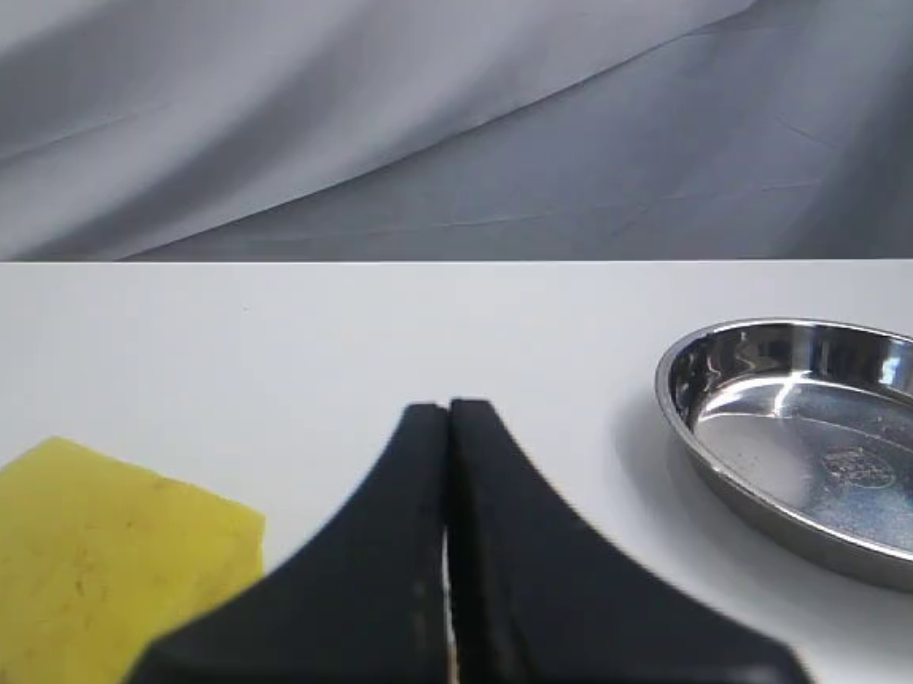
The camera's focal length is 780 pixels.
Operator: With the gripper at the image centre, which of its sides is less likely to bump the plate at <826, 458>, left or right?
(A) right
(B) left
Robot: B
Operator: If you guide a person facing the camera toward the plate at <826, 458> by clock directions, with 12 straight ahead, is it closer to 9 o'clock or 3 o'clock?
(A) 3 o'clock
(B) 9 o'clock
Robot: B
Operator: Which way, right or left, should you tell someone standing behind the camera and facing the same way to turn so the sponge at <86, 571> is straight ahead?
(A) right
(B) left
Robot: B
